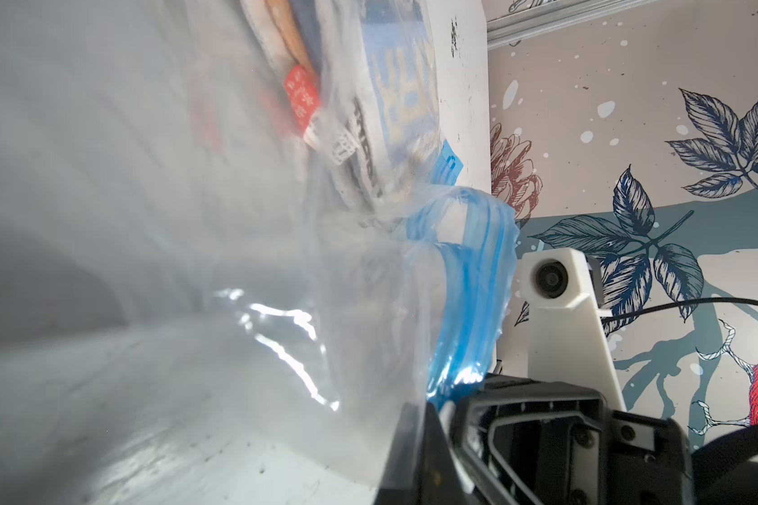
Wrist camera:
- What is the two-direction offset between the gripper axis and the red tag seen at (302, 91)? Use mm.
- Left 48mm; up 84mm
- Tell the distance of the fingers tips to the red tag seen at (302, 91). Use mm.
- Around 126mm
